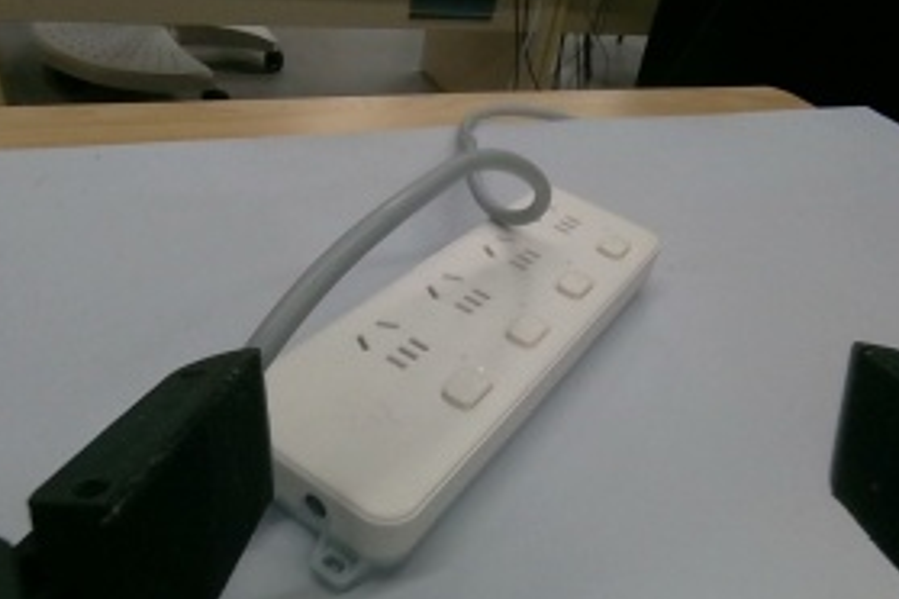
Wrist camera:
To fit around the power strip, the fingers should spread 7 cm.
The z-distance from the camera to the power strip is 25 cm.
